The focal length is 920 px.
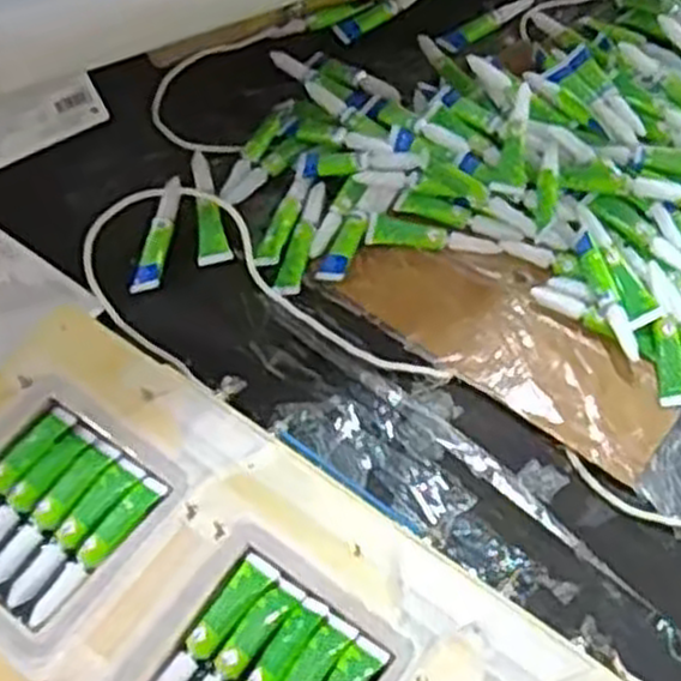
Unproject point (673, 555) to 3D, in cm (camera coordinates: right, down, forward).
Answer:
(16.9, 10.9, 46.2)

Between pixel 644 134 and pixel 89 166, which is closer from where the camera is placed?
pixel 644 134

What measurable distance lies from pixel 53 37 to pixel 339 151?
18.4 cm

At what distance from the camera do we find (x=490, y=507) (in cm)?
48.6

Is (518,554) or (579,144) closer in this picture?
(518,554)

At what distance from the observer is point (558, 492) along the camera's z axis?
0.483 meters

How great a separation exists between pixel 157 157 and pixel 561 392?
1.014ft

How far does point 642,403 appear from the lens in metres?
0.498

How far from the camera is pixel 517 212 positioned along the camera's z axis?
0.539 metres

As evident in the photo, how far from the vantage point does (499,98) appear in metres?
0.576

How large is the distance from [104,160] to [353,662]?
36.8cm

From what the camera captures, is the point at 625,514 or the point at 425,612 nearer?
the point at 425,612

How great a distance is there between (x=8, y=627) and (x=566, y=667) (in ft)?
0.829

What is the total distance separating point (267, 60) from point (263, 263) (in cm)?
17.5

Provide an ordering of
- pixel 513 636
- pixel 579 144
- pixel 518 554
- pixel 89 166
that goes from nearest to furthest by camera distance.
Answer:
pixel 513 636 → pixel 518 554 → pixel 579 144 → pixel 89 166

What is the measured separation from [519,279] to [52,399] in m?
0.264

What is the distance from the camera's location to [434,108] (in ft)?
1.910

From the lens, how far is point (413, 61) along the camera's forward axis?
640mm

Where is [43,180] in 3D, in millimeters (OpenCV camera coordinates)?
(-194, -107, 624)

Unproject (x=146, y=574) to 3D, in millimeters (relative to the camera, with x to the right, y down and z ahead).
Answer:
(-89, 108, 448)

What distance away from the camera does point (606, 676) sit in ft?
1.337

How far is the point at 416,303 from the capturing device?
21.40 inches

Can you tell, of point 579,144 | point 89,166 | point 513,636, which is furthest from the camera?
point 89,166
